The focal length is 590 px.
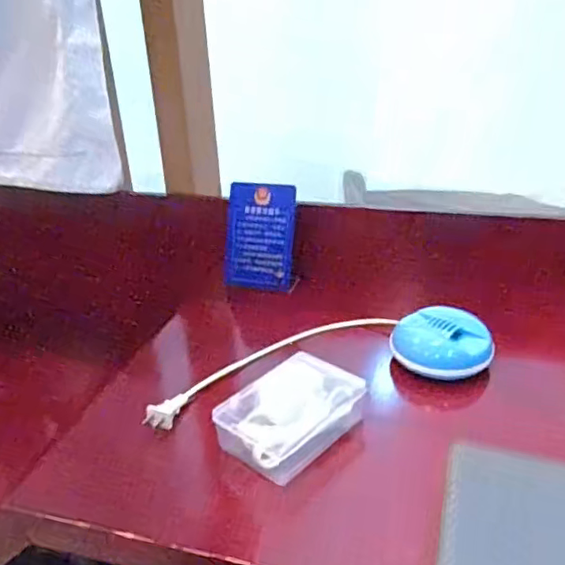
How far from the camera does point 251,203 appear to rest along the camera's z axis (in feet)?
2.778

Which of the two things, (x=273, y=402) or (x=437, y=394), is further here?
(x=437, y=394)

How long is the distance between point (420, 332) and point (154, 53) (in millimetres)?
532

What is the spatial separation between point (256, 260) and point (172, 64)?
12.02 inches

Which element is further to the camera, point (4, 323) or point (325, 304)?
point (4, 323)

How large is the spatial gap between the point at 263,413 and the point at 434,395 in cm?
21.8

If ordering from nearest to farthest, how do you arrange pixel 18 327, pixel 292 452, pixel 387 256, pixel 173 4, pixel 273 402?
pixel 292 452 < pixel 273 402 < pixel 173 4 < pixel 387 256 < pixel 18 327

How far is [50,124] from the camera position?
30.12 inches

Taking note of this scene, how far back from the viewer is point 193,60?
0.883 m

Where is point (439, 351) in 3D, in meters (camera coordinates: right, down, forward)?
(0.175, 0.077, 0.658)

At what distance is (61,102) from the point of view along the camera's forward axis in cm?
75.4

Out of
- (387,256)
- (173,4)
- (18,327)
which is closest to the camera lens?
(173,4)

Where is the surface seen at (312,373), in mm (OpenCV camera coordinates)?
(31, 95, 619)

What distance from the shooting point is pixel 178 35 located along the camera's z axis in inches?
32.87

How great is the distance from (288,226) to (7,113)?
42.6cm

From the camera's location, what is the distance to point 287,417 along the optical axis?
0.590 m

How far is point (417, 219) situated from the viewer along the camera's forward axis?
34.74 inches

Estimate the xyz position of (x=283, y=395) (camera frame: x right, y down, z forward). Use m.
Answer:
(0.001, 0.115, 0.604)

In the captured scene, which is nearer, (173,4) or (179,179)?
(173,4)

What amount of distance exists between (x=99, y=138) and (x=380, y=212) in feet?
1.330

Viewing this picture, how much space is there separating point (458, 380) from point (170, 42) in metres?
0.595

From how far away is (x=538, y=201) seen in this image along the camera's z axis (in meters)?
0.811

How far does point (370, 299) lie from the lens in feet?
2.957
